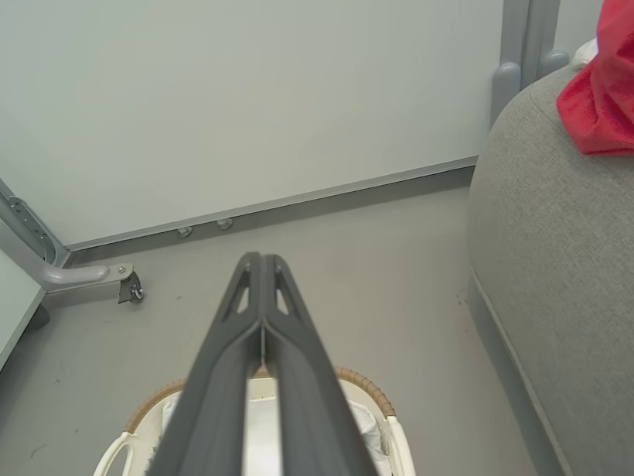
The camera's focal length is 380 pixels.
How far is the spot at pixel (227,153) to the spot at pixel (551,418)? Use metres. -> 0.545 metres
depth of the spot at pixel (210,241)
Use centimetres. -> 78.2 centimetres
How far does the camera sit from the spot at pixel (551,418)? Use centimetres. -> 33.3 centimetres
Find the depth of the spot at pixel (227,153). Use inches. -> 25.4 inches
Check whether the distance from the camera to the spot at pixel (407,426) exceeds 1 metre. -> No
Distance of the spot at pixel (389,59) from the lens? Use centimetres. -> 56.6 centimetres
